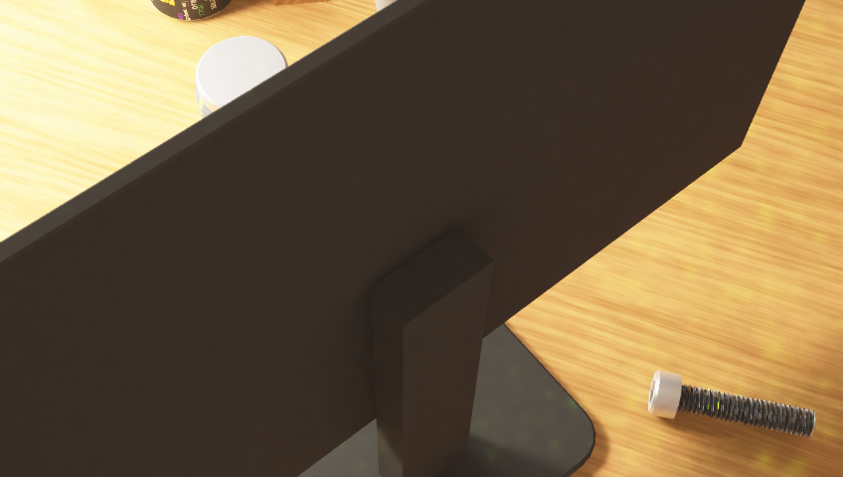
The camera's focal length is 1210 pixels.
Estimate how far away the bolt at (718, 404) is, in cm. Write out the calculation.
Actual size ≈ 11.2 cm
Edges: (650, 391), (815, 424)
Size in pixels = √((815 - 650)² + (424 - 391)²) = 168 px
Depth = focal length · actual size / size in pixels = 1210 · 11.2 / 168 = 80.7 cm
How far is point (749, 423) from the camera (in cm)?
81.9
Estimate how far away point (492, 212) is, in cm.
60.4
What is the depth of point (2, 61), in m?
0.976
